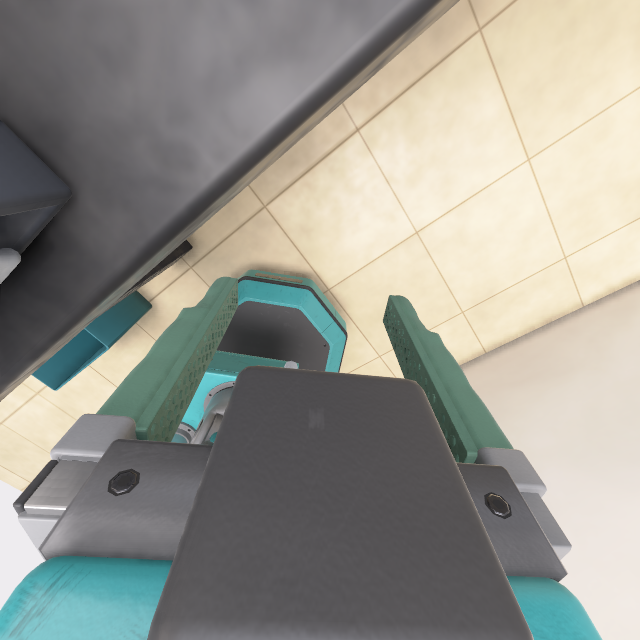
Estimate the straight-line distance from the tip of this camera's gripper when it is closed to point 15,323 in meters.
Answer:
0.174

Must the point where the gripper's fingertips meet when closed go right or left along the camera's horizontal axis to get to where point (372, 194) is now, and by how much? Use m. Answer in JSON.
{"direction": "right", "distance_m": 0.151}

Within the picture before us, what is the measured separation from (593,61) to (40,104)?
1065 mm

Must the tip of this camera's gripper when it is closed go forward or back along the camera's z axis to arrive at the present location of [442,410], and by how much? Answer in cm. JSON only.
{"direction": "back", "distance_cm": 7.3}

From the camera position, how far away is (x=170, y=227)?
148mm

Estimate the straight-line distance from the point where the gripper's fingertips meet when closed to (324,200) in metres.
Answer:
0.777

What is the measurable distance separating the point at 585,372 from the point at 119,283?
1078 millimetres

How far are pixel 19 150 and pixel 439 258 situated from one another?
95.4 cm

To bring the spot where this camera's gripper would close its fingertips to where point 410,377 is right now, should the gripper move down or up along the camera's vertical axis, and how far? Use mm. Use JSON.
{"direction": "down", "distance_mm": 34}

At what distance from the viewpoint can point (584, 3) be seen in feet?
2.153

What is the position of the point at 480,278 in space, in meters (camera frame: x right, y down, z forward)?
(0.504, -0.130, 0.961)

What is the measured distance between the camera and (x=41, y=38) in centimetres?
11.5

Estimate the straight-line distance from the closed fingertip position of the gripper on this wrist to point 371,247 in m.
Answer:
0.806

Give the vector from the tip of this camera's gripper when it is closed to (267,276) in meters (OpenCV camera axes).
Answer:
(-0.150, -0.117, 0.729)

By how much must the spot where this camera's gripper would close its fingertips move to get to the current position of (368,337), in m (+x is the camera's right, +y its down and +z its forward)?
(0.176, 0.073, 0.916)

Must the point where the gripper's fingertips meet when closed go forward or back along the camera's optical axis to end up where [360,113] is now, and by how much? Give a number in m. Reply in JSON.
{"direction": "forward", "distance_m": 0.600}

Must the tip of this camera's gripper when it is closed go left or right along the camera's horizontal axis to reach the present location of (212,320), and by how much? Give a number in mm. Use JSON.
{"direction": "left", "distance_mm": 39}

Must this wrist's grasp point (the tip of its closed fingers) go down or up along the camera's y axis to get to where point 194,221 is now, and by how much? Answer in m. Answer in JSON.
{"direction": "up", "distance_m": 0.039}

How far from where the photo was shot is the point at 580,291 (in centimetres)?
96.7

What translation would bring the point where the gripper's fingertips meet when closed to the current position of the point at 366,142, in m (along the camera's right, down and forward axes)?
(0.125, -0.452, 0.630)
